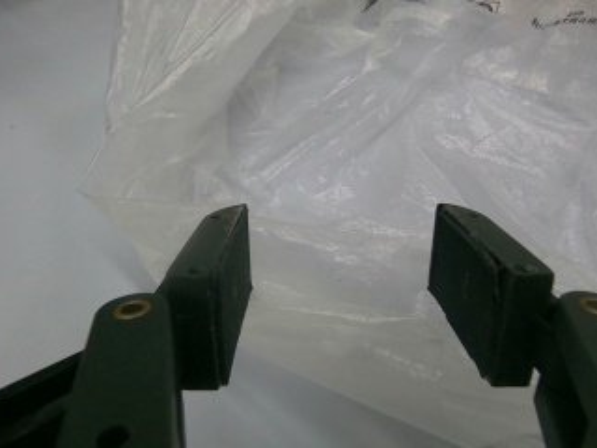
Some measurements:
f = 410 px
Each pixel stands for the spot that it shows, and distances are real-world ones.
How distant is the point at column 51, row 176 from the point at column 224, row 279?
Approx. 16.4 cm.

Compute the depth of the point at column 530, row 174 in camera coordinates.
Approx. 15.1 cm.

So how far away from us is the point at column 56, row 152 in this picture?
Approx. 20.8 cm.

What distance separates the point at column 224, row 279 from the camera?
Approx. 7.8 cm.

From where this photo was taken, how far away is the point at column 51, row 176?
Approx. 19.9 cm.

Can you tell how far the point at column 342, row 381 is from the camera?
Approx. 11.1 cm.

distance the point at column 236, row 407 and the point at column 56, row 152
Approx. 16.0 cm.

